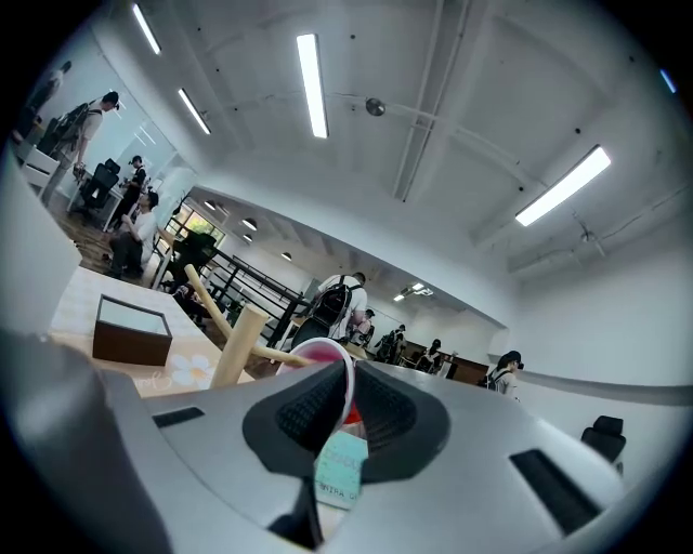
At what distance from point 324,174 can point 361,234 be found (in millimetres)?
1658

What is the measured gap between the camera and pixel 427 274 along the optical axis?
2.736 meters

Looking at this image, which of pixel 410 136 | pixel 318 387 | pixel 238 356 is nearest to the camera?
pixel 318 387

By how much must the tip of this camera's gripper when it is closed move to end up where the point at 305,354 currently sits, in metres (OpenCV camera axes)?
(-0.029, 0.008, 0.019)

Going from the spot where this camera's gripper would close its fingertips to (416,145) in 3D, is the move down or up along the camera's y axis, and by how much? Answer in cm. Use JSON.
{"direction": "up", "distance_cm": 202.2}

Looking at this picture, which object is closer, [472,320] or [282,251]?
[472,320]

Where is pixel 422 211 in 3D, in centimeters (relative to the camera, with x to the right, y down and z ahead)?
(144.3, -136.4, 294.2)

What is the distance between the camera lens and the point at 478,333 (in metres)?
3.099

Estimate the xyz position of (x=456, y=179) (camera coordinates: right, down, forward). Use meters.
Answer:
(1.704, -1.624, 2.100)

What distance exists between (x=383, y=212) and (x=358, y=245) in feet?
2.740

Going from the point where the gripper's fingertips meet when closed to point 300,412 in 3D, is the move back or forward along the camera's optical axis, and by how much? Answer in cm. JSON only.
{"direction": "back", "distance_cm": 4.5}

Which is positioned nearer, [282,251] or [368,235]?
[368,235]

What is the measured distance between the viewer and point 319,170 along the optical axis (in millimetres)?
3202

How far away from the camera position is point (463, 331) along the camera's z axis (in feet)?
11.757

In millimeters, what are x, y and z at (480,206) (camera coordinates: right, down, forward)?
(2250, -1285, 2243)

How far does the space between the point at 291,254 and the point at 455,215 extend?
4.520m

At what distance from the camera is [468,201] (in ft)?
7.611

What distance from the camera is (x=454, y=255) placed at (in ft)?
9.057

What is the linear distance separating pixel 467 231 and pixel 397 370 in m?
3.749

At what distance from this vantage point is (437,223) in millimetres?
2886

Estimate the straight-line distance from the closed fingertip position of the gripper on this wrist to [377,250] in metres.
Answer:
2.872

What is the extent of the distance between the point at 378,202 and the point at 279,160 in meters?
2.718

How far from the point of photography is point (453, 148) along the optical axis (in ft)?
5.581

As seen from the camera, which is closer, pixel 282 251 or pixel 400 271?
pixel 400 271

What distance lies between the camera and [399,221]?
294.4 centimetres

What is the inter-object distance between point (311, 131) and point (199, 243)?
2810mm

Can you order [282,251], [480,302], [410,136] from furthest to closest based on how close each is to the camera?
[282,251] > [480,302] > [410,136]
